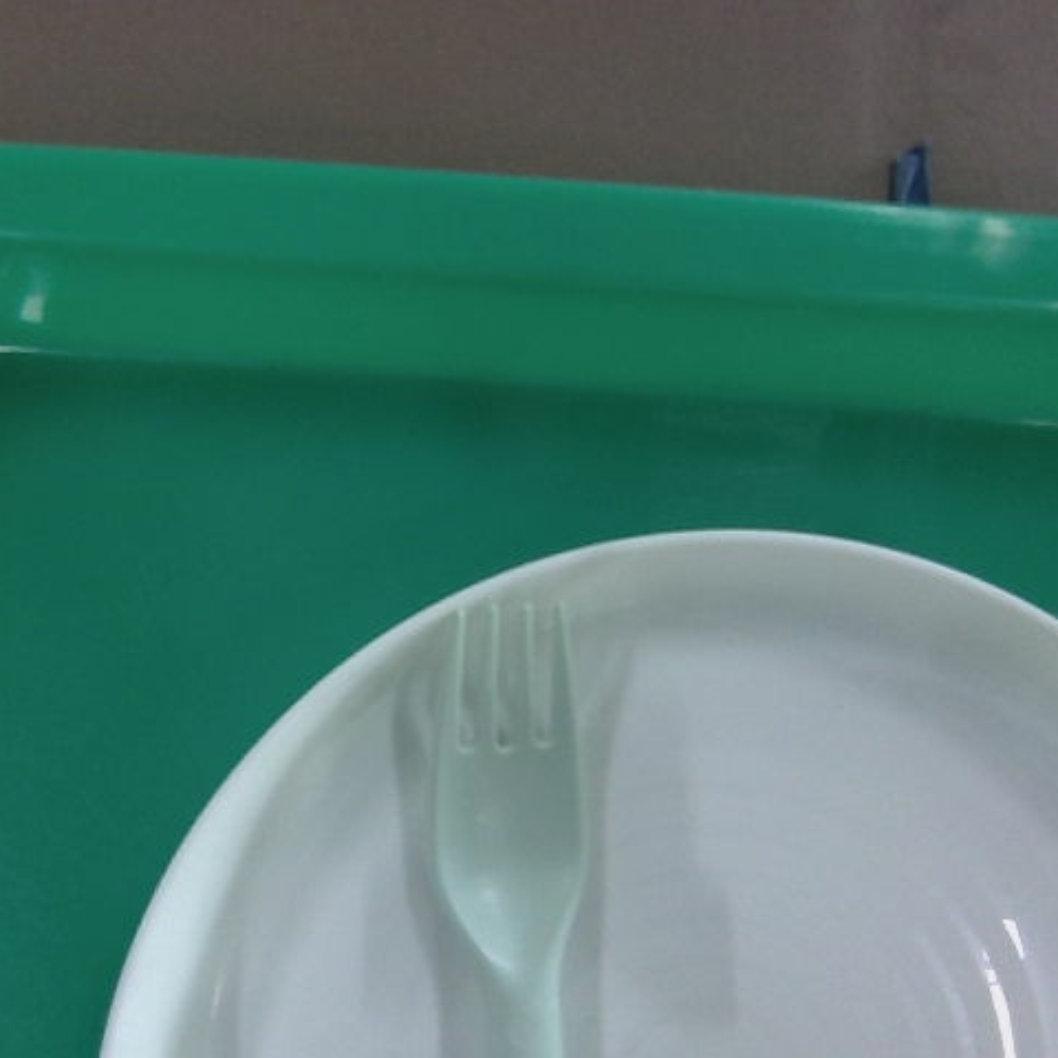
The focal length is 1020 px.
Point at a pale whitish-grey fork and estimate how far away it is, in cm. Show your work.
Location: (510, 816)
Opposite edges: (435, 830), (585, 830)
Size in the image = 585 - 435 = 150 px
True size: about 2.4 cm
Distance from the camera = focal length * true size / size in the image = 1020 * 2.4 / 150 = 16.3 cm
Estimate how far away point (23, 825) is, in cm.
17.1
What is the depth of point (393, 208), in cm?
14.1
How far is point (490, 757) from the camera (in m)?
0.159
